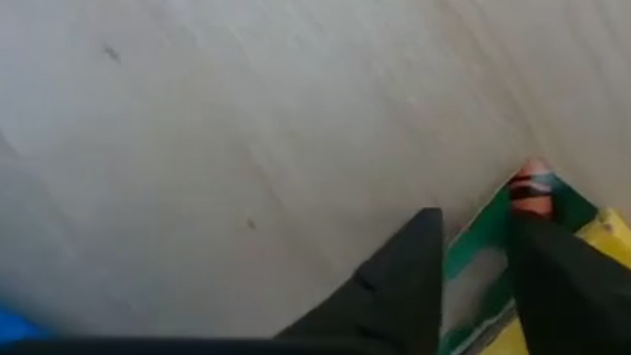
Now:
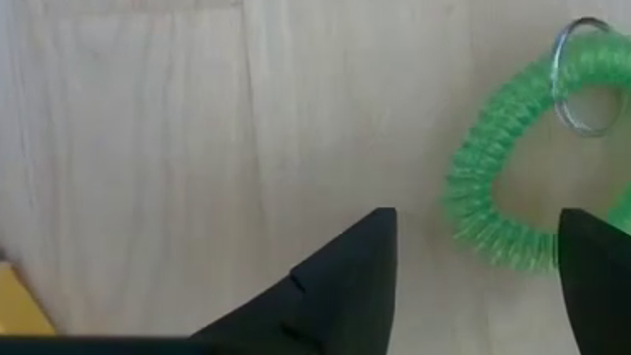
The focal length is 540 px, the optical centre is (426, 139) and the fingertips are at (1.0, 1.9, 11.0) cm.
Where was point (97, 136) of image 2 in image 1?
[541, 53]
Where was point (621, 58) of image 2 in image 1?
out of view
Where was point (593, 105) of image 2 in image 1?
out of view
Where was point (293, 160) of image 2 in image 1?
out of view
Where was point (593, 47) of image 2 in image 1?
out of view
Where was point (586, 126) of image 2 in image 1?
out of view
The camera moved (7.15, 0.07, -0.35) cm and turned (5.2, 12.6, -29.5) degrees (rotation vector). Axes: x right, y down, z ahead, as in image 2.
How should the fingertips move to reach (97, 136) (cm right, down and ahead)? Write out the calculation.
Match in image 1: (541, 53)
Lens distortion: small
Corrected for the turn = (541, 53) rotated by (-5.2, -12.6, 29.5) degrees = (439, 138)
Parallax in x = 439 - 97 = 342 px
Pixels from centre = 439 - 426 = 13 px
Depth = (focal length * move right - pixels from centre * move ahead) / parallax = (540 * 7.15 - 13 * (-0.35)) / 342 = (3861 - (-4.55)) / 342 = 3865.55 / 342 = 11.3 cm
Right of the camera = (x - centre x) * depth / focal length = (97 - 426) * 11.3 / 540 = -6.9 cm
Down from the camera = (y - centre y) * depth / focal length = (136 - 139) * 11.3 / 540 = -0.1 cm
From the fingertips = (right, down, depth) - fingertips = (-6.9, -0.1, 11.3) - (1.0, 1.9, 11.0) = (-7.9, -2.0, 0.3) cm
Is that point where the fingertips would close? no
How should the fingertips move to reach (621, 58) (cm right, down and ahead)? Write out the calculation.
Match in image 1: out of view, so can't triangulate
Depth ~ 10.8 cm
Right of the camera = (x - centre x) * depth / focal length = (621 - 426) * 10.8 / 540 = 3.9 cm
Down from the camera = (y - centre y) * depth / focal length = (58 - 139) * 10.8 / 540 = -1.6 cm
From the fingertips = (right, down, depth) - fingertips = (3.9, -1.6, 10.8) - (1.0, 1.9, 11.0) = (2.9, -3.5, -0.2) cm
Is that point where the fingertips would close? no
